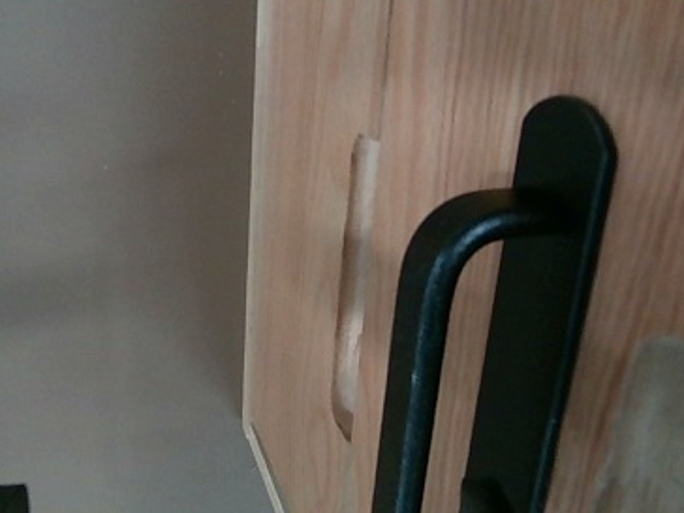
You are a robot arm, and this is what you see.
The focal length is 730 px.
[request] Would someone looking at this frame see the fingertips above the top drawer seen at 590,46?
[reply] No.
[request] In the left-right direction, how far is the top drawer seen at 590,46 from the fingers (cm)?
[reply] My estimate is 7.2 centimetres to the right.
